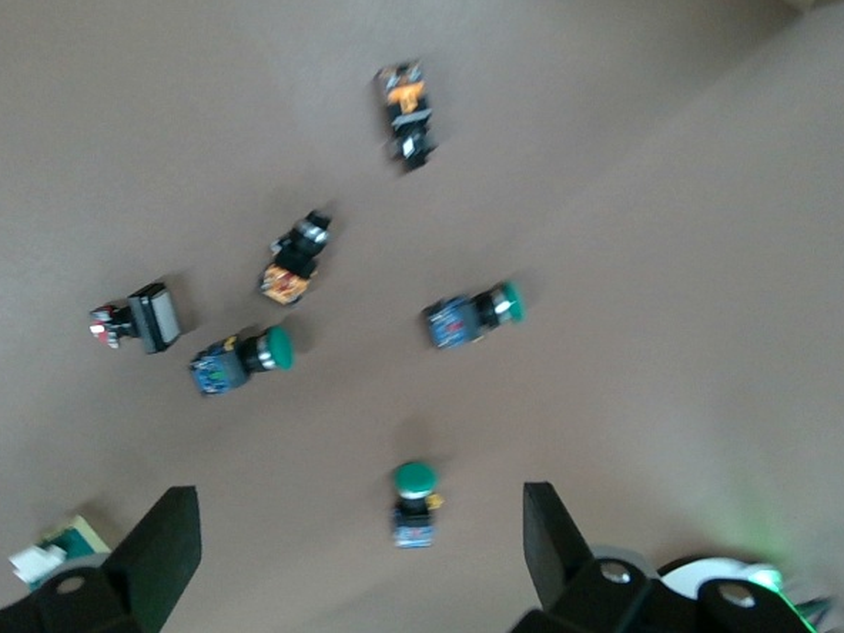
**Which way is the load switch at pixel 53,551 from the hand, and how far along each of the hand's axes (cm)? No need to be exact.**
left by 28 cm / down by 19 cm / forward by 28 cm

